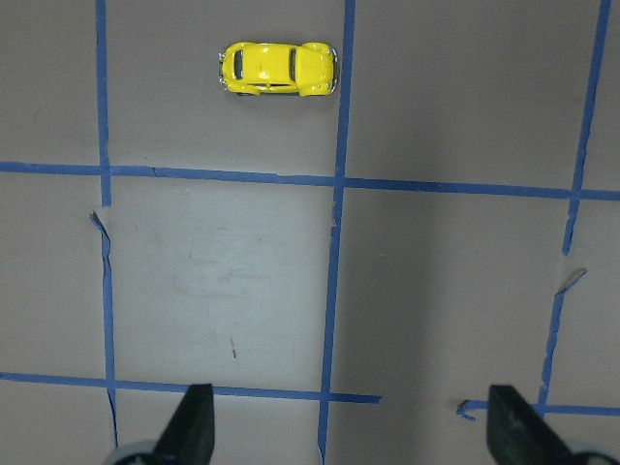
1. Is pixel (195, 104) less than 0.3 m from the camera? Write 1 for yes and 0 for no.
0
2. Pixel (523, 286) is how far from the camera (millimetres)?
around 476 mm
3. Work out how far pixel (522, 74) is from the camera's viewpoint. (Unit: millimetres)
around 438 mm
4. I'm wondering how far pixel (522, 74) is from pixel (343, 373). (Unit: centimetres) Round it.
around 36 cm
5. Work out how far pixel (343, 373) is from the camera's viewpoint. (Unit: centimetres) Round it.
around 50 cm
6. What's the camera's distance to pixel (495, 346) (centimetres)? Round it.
around 49 cm
